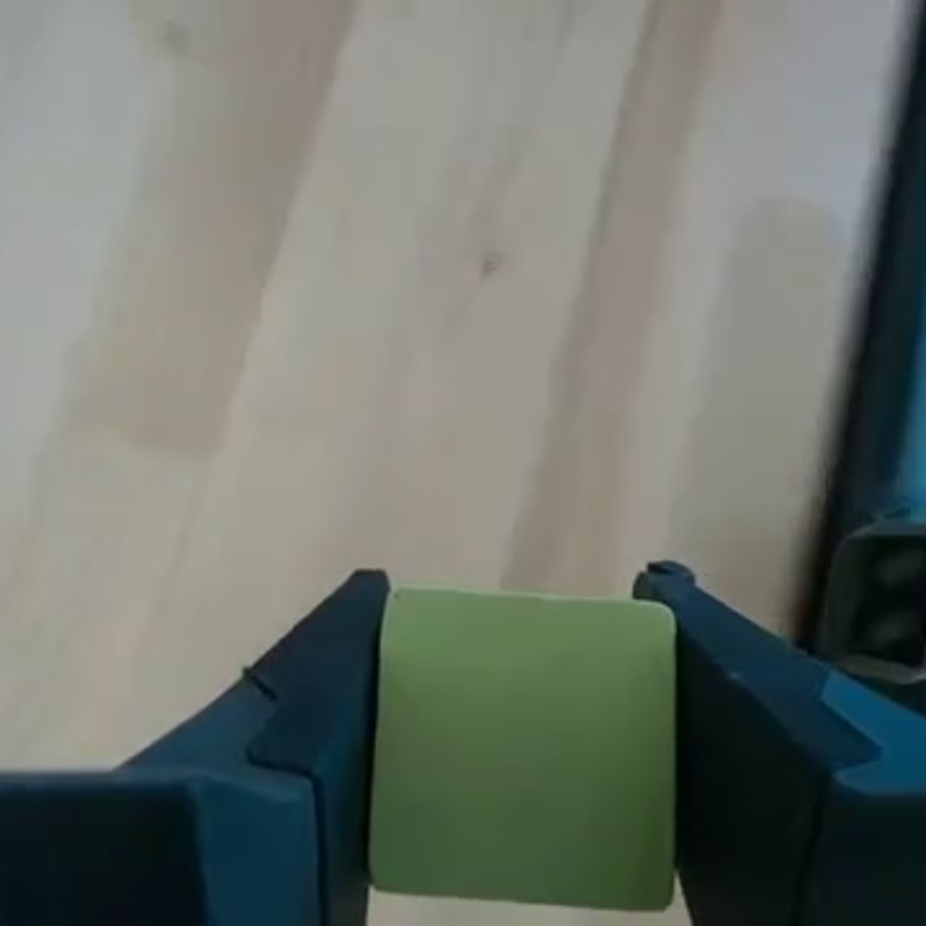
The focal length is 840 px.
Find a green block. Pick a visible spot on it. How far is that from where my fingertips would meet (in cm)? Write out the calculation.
Where the fingertips would meet: at (501, 617), depth ≈ 11.0 cm
Green block: at (523, 772), depth ≈ 7.9 cm
Forward = object depth - fingertip depth = 7.9 - 11.0 = -3.1 cm
Right of the fingertips ≈ -0.1 cm
Down from the fingertips ≈ 1.0 cm
Straight-line distance = √(forward² + right² + down²) = √((-3.1)² + (-0.1)² + 1.0²) = 3.3 cm
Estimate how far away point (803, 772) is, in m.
0.06
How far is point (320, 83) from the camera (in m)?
0.27
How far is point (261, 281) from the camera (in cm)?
25.5
